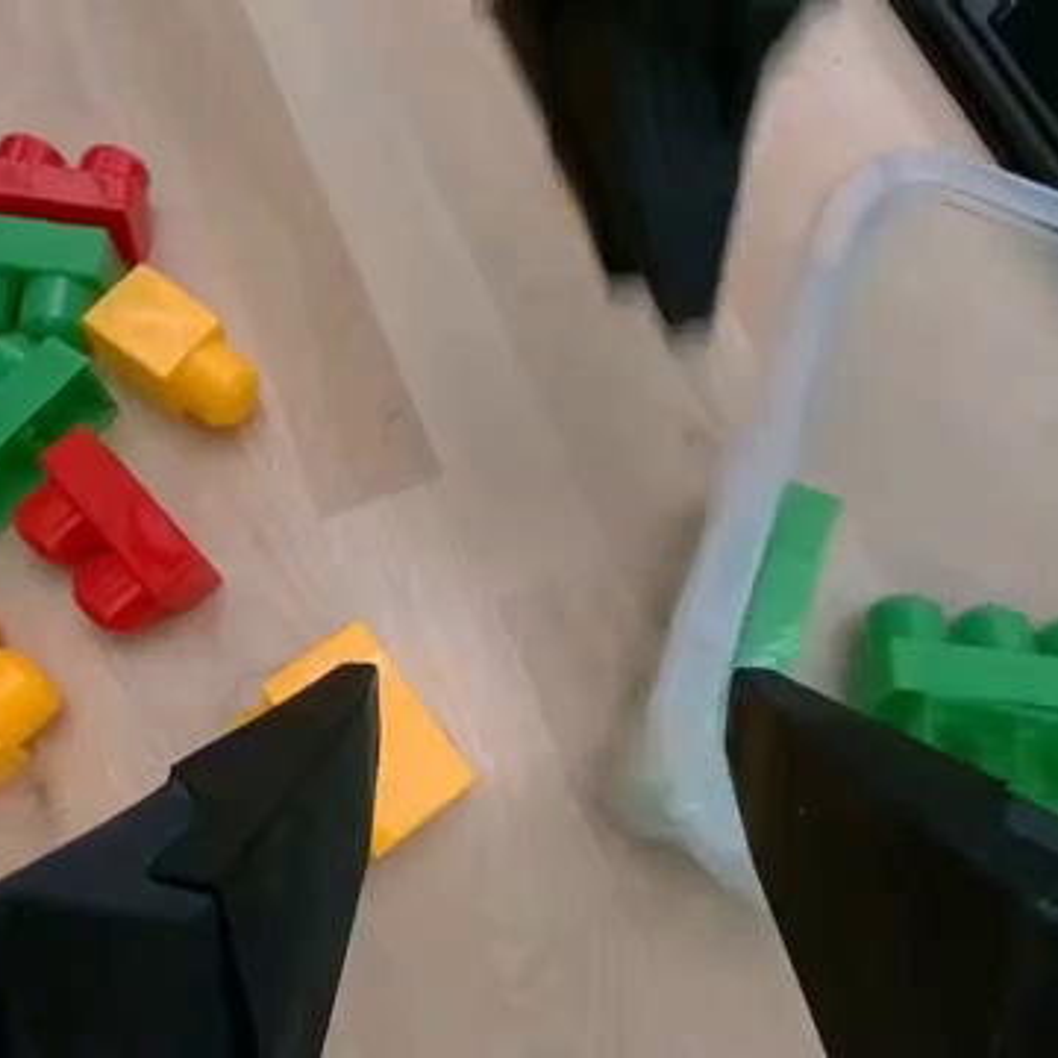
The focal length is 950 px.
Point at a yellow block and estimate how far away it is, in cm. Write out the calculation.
Position in the image: (154, 333)
Opposite edges: (102, 297), (250, 408)
Size in the image = √((250 - 102)² + (408 - 297)²) = 185 px
True size ≈ 6.3 cm
Distance from the camera = focal length · true size / size in the image = 950 · 6.3 / 185 = 32.4 cm
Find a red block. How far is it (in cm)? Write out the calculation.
Position in the image: (95, 524)
Opposite edges: (44, 468), (169, 613)
Size in the image = √((169 - 44)² + (613 - 468)²) = 191 px
True size ≈ 6.3 cm
Distance from the camera = focal length · true size / size in the image = 950 · 6.3 / 191 = 31.3 cm
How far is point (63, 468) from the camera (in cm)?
30.7
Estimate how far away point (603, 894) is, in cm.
30.8
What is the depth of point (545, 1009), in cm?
29.4
